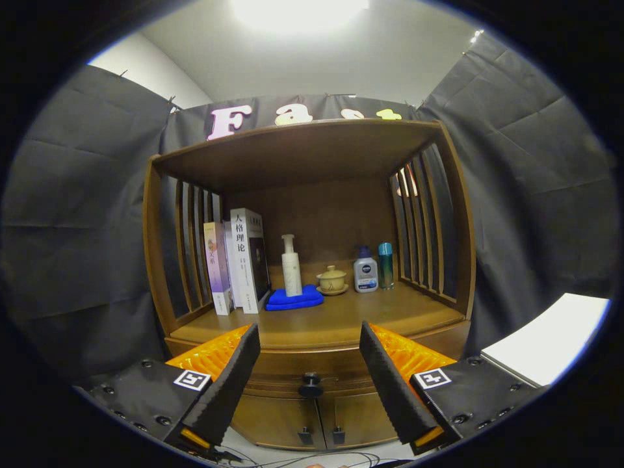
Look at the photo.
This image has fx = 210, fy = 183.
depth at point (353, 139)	35 cm
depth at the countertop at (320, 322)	37 cm
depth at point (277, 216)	63 cm
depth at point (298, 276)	52 cm
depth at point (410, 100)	161 cm
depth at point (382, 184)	63 cm
